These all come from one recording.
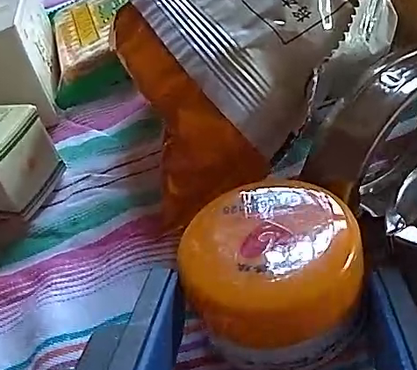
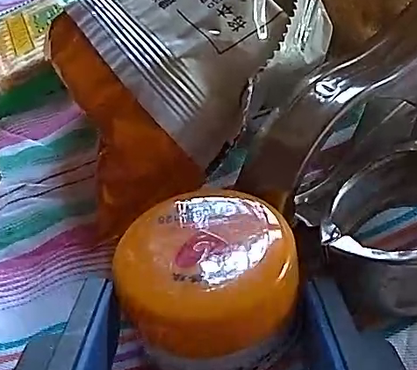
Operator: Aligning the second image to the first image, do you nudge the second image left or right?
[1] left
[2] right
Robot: [2]
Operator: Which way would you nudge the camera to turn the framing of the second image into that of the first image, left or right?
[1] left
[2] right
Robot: [1]
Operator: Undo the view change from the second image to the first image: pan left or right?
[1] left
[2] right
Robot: [2]
